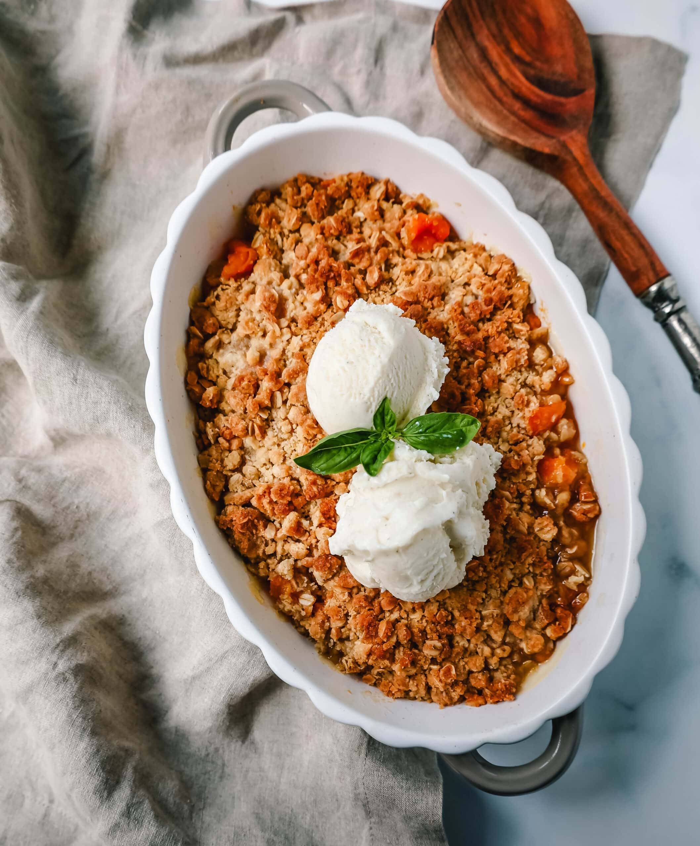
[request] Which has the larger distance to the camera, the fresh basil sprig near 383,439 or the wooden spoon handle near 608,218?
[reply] wooden spoon handle
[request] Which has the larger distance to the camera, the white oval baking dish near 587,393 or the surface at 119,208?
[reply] surface at 119,208
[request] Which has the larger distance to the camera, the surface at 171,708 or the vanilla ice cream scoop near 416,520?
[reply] surface at 171,708
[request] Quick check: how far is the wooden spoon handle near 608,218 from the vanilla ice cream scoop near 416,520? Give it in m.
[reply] 0.185
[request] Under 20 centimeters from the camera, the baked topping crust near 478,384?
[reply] Nope.
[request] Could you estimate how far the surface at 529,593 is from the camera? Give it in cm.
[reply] 37.5
